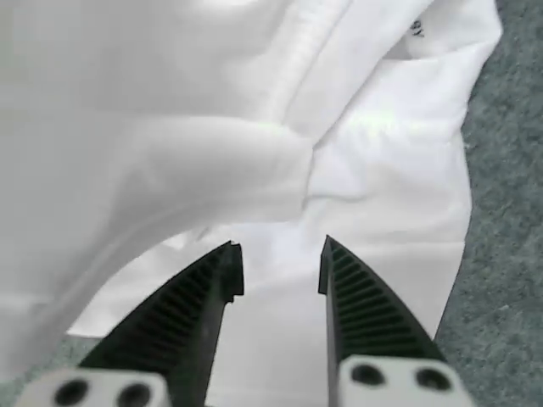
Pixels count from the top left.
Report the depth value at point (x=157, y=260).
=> 171 mm.
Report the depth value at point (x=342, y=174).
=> 154 mm.
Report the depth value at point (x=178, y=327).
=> 93 mm.
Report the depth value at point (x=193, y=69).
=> 147 mm.
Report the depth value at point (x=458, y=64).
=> 139 mm.
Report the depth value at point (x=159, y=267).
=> 171 mm.
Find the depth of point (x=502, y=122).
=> 144 mm.
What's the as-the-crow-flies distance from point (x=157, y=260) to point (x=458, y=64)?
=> 143 mm.
